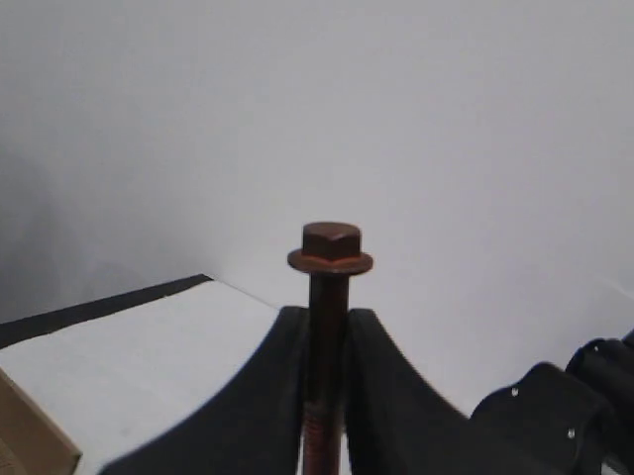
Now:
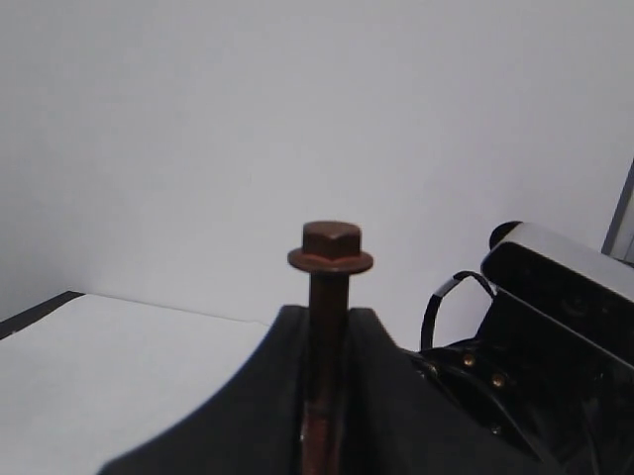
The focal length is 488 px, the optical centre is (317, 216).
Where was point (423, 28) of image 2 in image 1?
[564, 127]
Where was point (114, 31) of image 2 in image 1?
[298, 77]
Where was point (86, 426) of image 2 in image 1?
[217, 385]
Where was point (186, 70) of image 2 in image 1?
[347, 120]
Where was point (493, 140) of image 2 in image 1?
[608, 238]
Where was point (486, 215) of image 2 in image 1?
[586, 304]
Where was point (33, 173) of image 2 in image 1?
[201, 173]
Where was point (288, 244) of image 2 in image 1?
[394, 283]
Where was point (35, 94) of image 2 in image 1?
[222, 112]
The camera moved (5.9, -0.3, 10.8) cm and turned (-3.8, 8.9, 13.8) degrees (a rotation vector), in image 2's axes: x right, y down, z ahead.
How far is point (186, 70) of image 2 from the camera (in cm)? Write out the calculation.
Same point in image 1: (347, 120)
Lens distortion: small
With the camera's turn undone = (347, 120) rotated by (3.8, -8.9, -13.8) degrees = (243, 90)
Disparity in x = 243 − 186 = 57 px
Pixels from centre = 243 − 317 = -74 px
Depth = (focal length × move right − pixels from centre × move ahead) ÷ disparity = (488 × 5.9 − (-74) × 10.8) ÷ 57 = (2879.2 − (-799.2)) ÷ 57 = 3678.4 ÷ 57 = 64.5 cm
